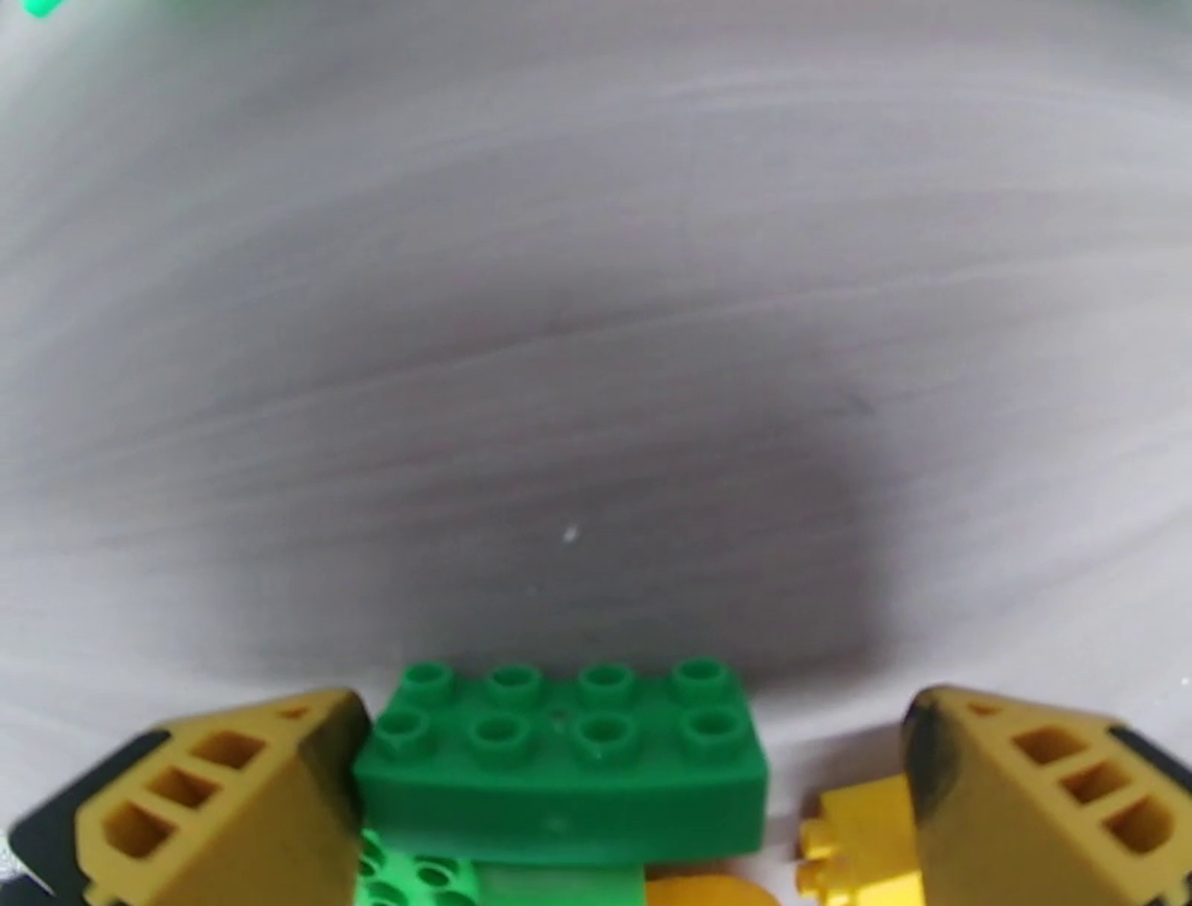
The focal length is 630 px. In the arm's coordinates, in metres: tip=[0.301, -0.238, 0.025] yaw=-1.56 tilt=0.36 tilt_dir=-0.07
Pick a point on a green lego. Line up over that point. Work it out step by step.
Green lego: pixel (610, 766)
Where the gripper would land: (640, 737)
Gap right in the picture ≈ -0.005 m
Gap up in the picture ≈ 0.002 m
Picture right, in the arm's axes = (cos(yaw), sin(yaw)) = (cos(-1.56), sin(-1.56)) = (0.011, -1.000)
Picture up, in the arm's axes = (-sin(yaw), cos(yaw)) = (1.000, 0.011)
Move = gap right × picture right + gap up × picture up = -0.005 × (0.011, -1.000) + 0.002 × (1.000, 0.011) = (0.002, 0.005) m
New position = tip + move = (0.301, -0.238) + (0.002, 0.005) = (0.303, -0.233) m
Distance to move = √(0.002² + 0.005²) = 0.005 m
Lined up to begin with (within 0.02 m)? 0.005 < 0.02, so yes
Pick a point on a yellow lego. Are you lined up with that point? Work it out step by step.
Yellow lego: pixel (858, 847)
Where the gripper would land: (640, 737)
Gap right in the picture ≈ 0.043 m
Gap up in the picture ≈ -0.031 m
Picture right, in the arm's axes = (cos(yaw), sin(yaw)) = (cos(-1.56), sin(-1.56)) = (0.011, -1.000)
Picture up, in the arm's axes = (-sin(yaw), cos(yaw)) = (1.000, 0.011)
Move = gap right × picture right + gap up × picture up = 0.043 × (0.011, -1.000) + (-0.031) × (1.000, 0.011) = (-0.031, -0.043) m
New position = tip + move = (0.301, -0.238) + (-0.031, -0.043) = (0.270, -0.281) m
Distance to move = √((-0.031)² + (-0.043)²) = 0.053 m
Lined up (within 0.02 m)? 0.053 ≥ 0.02, so no
